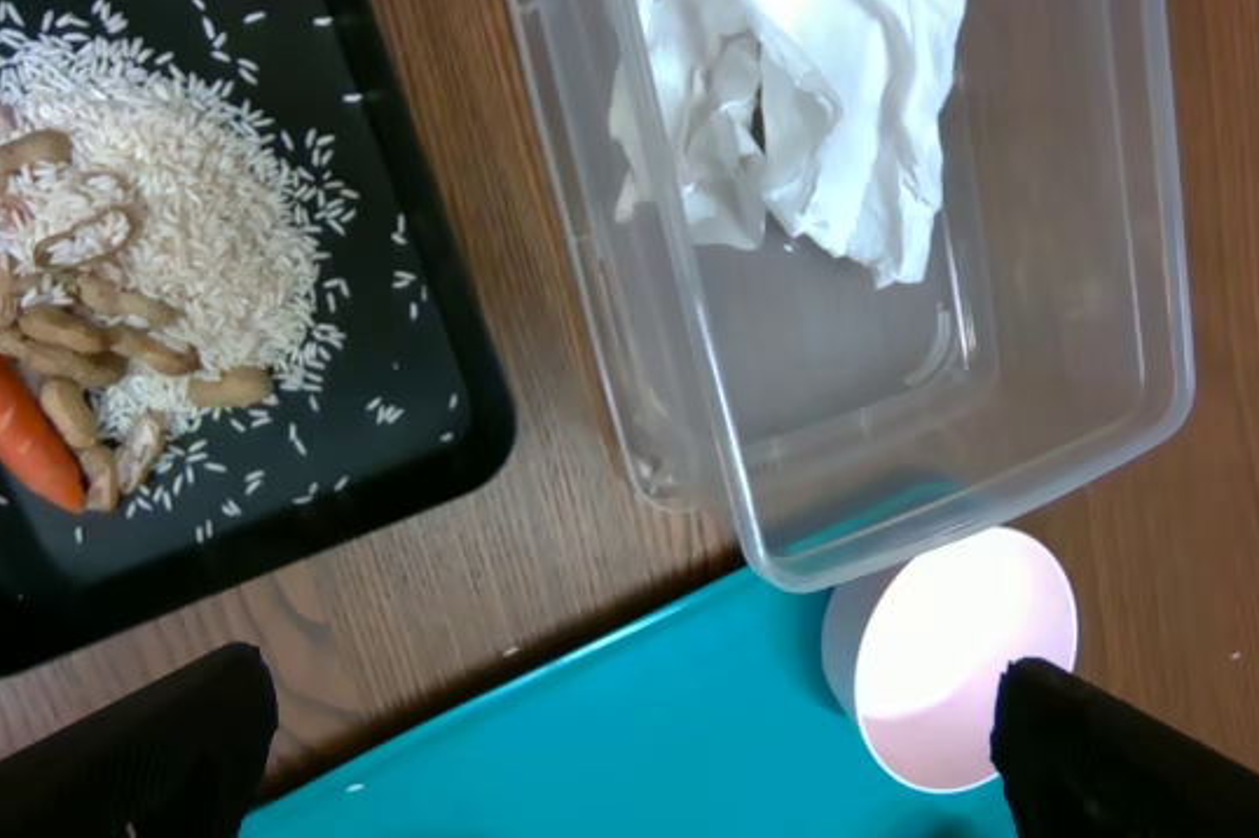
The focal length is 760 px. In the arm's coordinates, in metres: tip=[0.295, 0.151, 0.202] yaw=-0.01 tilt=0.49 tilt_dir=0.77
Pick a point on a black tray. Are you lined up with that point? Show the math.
Black tray: pixel (8, 593)
Where the gripper would land: (441, 444)
Gap right in the picture ≈ -0.141 m
Gap up in the picture ≈ -0.044 m
Picture right, in the arm's axes = (cos(yaw), sin(yaw)) = (cos(-0.01), sin(-0.01)) = (1.000, -0.010)
Picture up, in the arm's axes = (-sin(yaw), cos(yaw)) = (0.010, 1.000)
Move = gap right · picture right + gap up · picture up = -0.141 · (1.000, -0.010) + (-0.044) · (0.010, 1.000) = (-0.141, -0.043) m
Goal = tip + move = (0.295, 0.151) + (-0.141, -0.043) = (0.154, 0.108) m
Length of the move = √((-0.141)² + (-0.043)²) = 0.147 m
Lined up (within 0.02 m)? 0.147 ≥ 0.02, so no
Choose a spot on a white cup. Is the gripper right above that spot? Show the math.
White cup: pixel (932, 623)
Where the gripper would land: (441, 444)
Gap right in the picture ≈ 0.232 m
Gap up in the picture ≈ -0.099 m
Picture right, in the arm's axes = (cos(yaw), sin(yaw)) = (cos(-0.01), sin(-0.01)) = (1.000, -0.010)
Picture up, in the arm's axes = (-sin(yaw), cos(yaw)) = (0.010, 1.000)
Move = gap right · picture right + gap up · picture up = 0.232 · (1.000, -0.010) + (-0.099) · (0.010, 1.000) = (0.231, -0.101) m
Goal = tip + move = (0.295, 0.151) + (0.231, -0.101) = (0.526, 0.050) m
Length of the move = √(0.231² + (-0.101)²) = 0.252 m
Lined up (within 0.02 m)? 0.252 ≥ 0.02, so no
